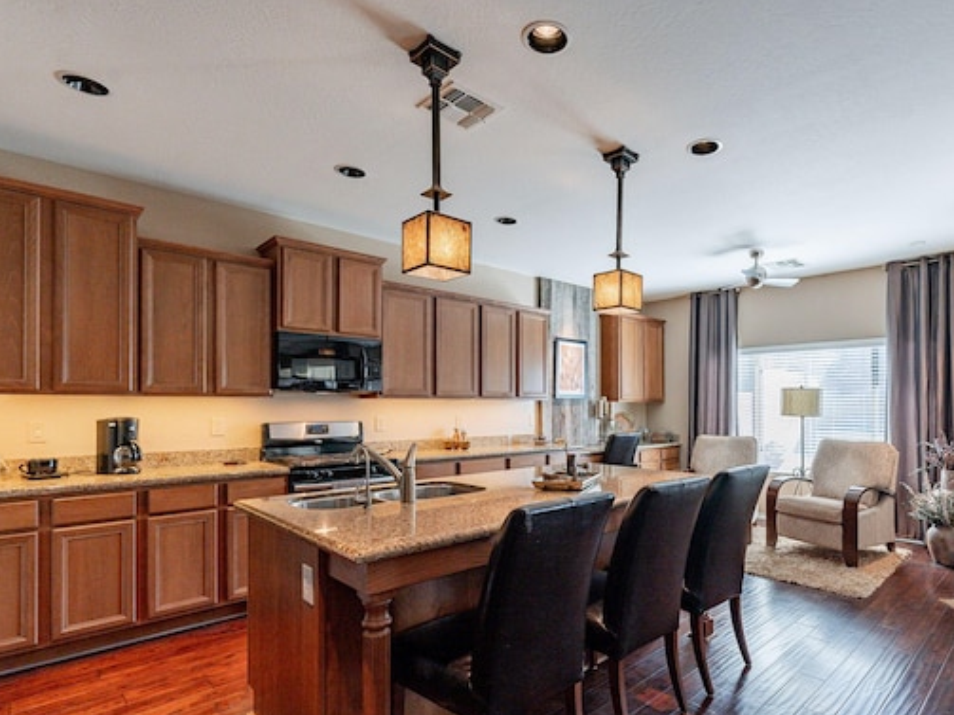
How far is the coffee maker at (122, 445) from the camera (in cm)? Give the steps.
Edges: (119, 417), (119, 474)
Actual span ≈ 33.3 cm
Span in the image = 474 - 417 = 57 px
Focal length ≈ 560 px
Distance from the camera = focal length × actual span / span in the image = 560 × 33.3 / 57 = 327.2 cm
